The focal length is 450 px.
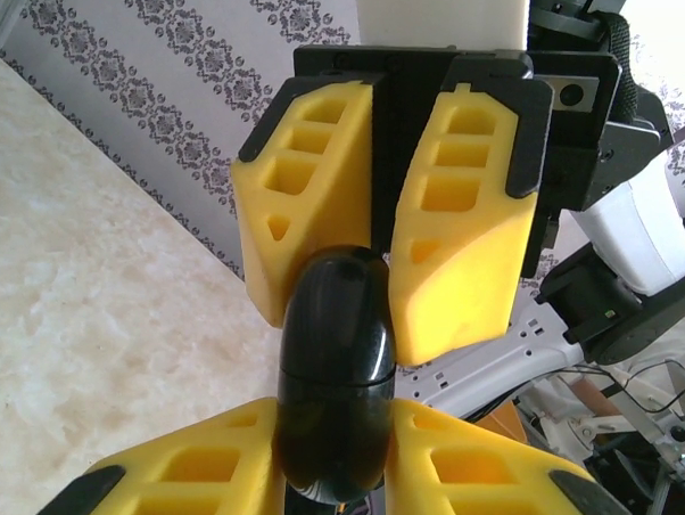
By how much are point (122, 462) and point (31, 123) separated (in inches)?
27.19

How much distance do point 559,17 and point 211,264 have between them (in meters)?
0.593

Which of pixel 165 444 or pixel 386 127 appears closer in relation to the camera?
pixel 165 444

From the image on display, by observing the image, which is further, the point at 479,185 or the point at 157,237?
the point at 157,237

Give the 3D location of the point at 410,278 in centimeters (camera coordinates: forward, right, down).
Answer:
(7.8, 1.2, 0.4)

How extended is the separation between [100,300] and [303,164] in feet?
1.520

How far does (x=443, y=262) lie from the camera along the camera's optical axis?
0.080 metres

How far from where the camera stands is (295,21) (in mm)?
646

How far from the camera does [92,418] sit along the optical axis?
0.389m

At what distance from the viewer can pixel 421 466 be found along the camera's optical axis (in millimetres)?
64

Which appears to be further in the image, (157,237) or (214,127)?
(214,127)

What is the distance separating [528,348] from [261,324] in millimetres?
392

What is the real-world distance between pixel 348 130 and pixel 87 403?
1.322 ft

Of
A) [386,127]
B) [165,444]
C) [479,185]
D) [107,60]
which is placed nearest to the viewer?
[165,444]

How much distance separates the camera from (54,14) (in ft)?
2.234

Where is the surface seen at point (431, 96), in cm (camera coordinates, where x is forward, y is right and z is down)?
(13.1, 2.6, -4.7)

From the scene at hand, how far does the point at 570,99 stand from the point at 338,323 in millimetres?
104

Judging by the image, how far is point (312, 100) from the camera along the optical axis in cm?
11.6

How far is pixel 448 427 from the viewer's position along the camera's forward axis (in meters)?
0.074

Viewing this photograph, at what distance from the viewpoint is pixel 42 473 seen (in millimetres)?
333

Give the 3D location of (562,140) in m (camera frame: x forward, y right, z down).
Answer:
(0.135, 0.066, -0.035)

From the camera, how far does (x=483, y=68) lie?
116 millimetres

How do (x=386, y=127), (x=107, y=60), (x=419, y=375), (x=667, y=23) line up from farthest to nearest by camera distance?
1. (x=107, y=60)
2. (x=667, y=23)
3. (x=419, y=375)
4. (x=386, y=127)
